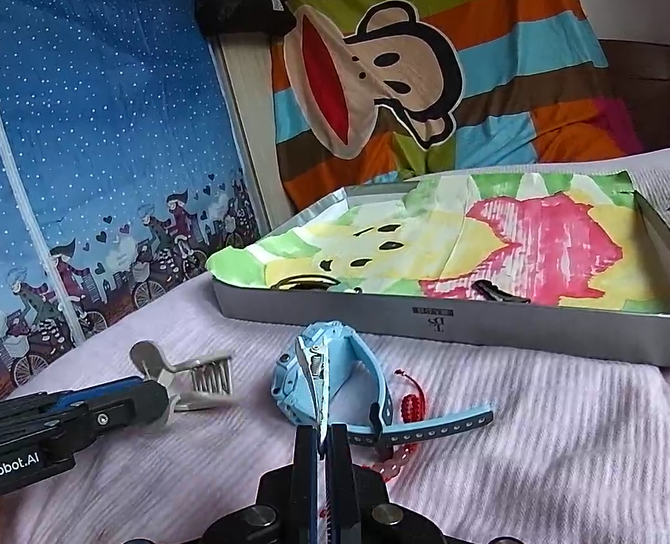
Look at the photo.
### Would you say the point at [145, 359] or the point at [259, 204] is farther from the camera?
point at [259, 204]

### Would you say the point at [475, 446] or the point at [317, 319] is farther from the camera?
point at [317, 319]

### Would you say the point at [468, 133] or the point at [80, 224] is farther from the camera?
point at [468, 133]

